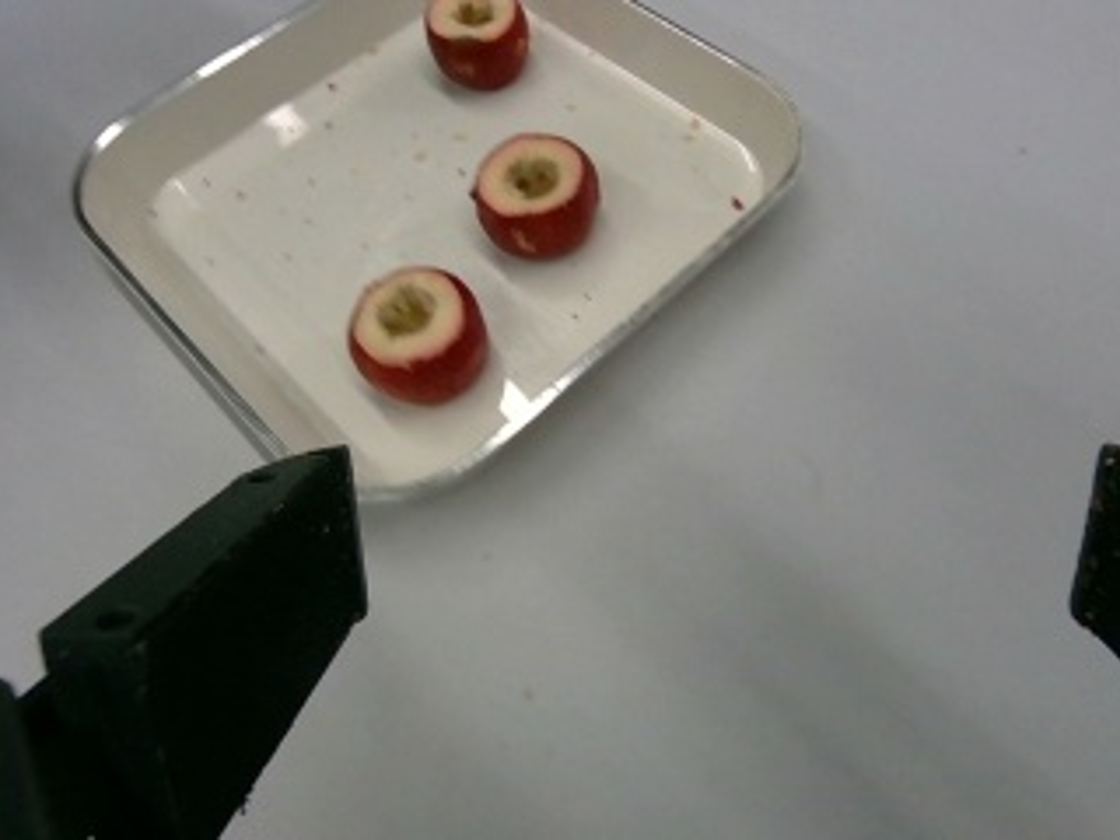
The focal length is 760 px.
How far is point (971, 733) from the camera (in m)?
0.143
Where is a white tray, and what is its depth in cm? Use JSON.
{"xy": [278, 183], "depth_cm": 21.2}
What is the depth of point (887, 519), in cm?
16.3
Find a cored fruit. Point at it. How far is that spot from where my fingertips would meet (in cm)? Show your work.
Where the fingertips would meet: at (706, 463), depth ≈ 11.2 cm
Cored fruit: at (418, 330), depth ≈ 16.6 cm
Forward = object depth − fingertip depth = 16.6 − 11.2 = 5.4 cm
Right of the fingertips ≈ -5.9 cm
Down from the fingertips ≈ -2.6 cm
Distance = √(forward² + right² + down²) = √(5.4² + (-5.9)² + (-2.6)²) = 8.4 cm
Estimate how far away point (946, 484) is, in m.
0.166
